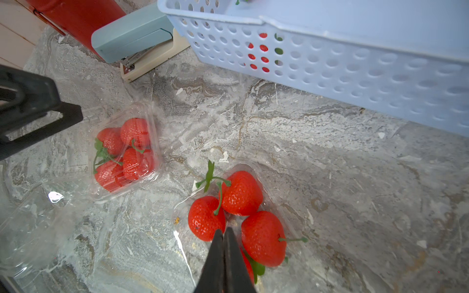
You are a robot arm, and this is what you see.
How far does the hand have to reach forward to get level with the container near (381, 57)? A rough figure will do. Approximately 6 centimetres.
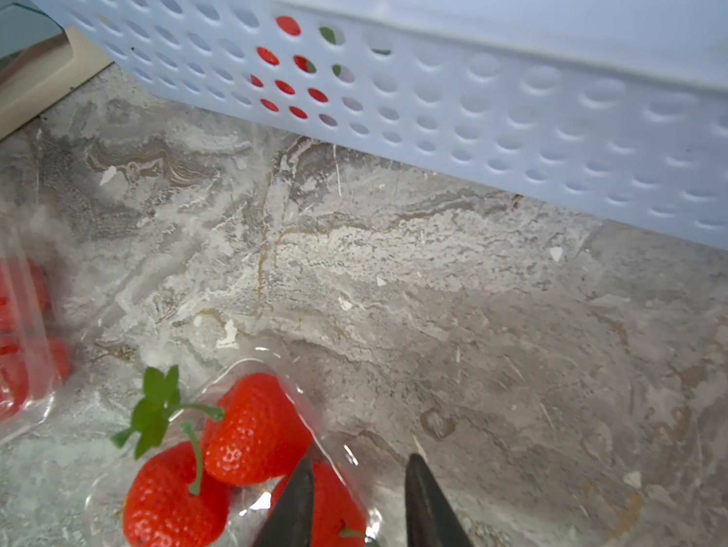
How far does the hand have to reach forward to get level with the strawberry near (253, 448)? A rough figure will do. Approximately 2 centimetres.
